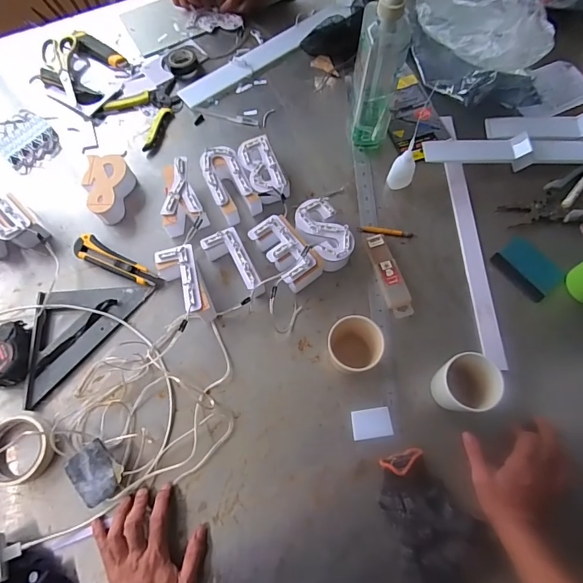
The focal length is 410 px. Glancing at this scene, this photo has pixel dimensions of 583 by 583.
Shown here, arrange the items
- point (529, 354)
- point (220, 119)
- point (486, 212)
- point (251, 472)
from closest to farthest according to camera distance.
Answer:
point (251, 472) < point (529, 354) < point (486, 212) < point (220, 119)

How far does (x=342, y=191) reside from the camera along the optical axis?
0.72 meters

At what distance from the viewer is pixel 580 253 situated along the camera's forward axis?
665 millimetres

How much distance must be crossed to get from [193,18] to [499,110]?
657 mm

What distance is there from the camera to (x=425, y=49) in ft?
2.69

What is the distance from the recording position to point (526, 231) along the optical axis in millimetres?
691

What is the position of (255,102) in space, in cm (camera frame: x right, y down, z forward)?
(-7.1, -36.7, 79.8)

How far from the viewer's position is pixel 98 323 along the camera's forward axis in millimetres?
644

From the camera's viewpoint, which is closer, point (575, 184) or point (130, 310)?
point (130, 310)

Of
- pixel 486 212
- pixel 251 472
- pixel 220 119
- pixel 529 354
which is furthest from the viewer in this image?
pixel 220 119

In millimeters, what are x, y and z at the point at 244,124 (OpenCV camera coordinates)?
(-89, -316, 778)

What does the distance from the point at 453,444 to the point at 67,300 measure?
62.3 centimetres

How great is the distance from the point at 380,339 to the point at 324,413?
0.466 ft

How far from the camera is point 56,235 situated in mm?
702

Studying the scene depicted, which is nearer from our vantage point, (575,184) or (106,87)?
(575,184)

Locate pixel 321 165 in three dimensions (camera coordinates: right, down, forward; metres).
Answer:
(0.056, -0.231, 0.748)

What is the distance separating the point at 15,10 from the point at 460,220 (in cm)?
168.0

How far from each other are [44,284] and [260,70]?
570mm

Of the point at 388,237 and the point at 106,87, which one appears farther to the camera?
the point at 106,87

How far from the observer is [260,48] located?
2.761ft

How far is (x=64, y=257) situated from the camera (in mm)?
690

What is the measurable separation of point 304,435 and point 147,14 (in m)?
0.92

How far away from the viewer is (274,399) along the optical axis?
60.4cm
